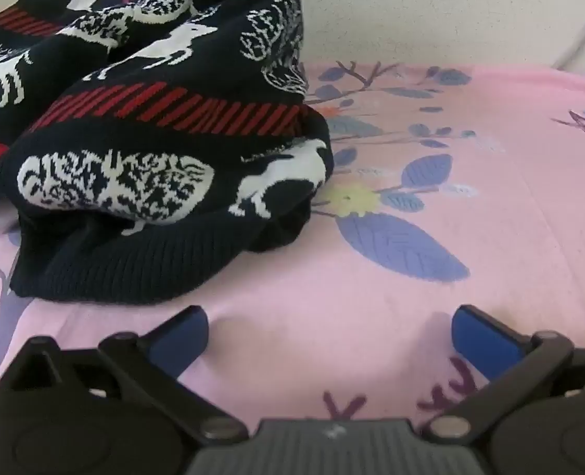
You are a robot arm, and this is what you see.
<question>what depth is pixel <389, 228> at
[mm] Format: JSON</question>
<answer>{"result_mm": 182}</answer>
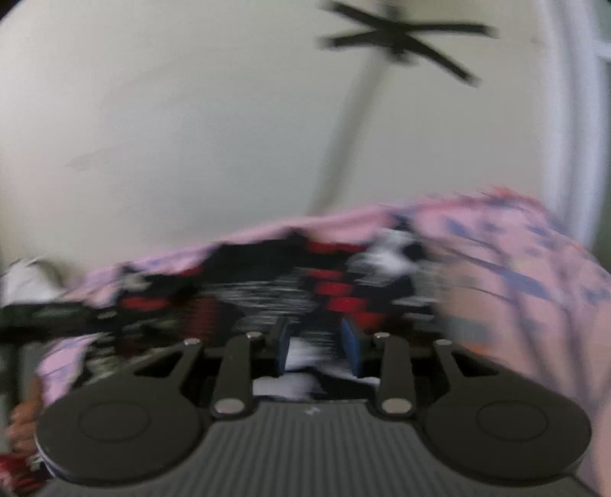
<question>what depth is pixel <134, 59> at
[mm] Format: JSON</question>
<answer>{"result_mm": 225}</answer>
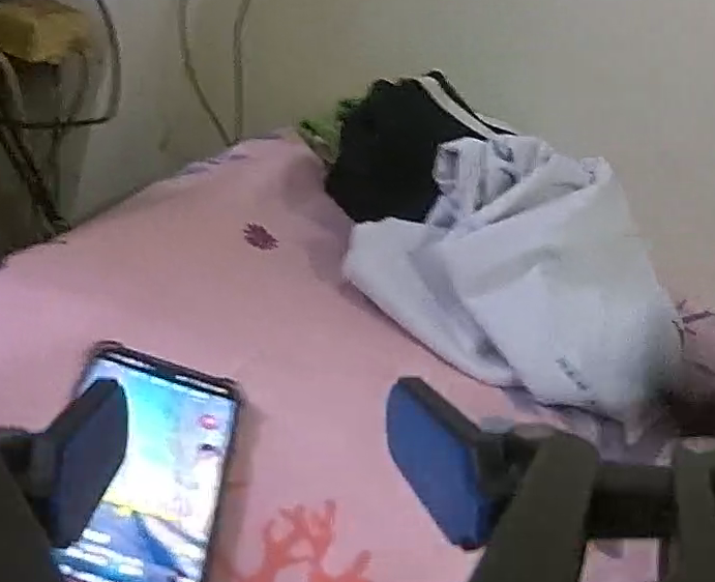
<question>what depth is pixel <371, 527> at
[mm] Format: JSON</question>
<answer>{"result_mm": 347}</answer>
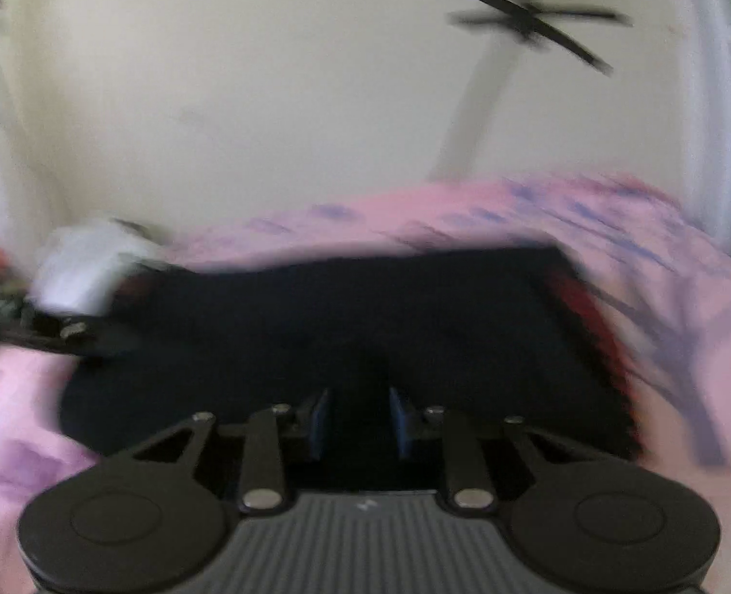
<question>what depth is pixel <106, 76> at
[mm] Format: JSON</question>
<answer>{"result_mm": 423}</answer>
